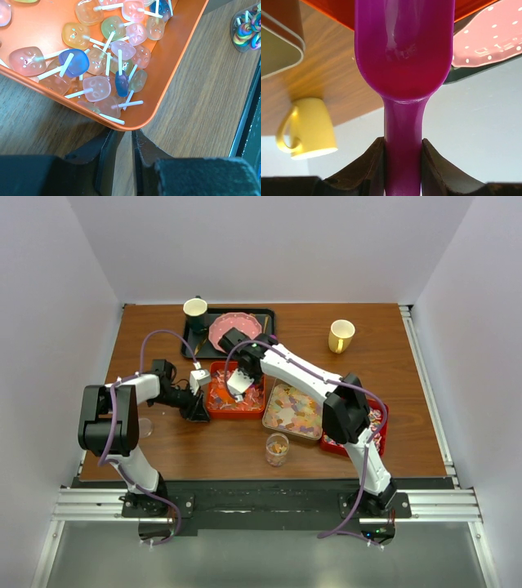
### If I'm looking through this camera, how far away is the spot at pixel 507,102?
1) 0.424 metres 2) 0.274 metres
1

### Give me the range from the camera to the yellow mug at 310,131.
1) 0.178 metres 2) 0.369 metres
2

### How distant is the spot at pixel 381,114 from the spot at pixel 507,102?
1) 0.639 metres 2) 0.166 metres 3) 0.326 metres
3

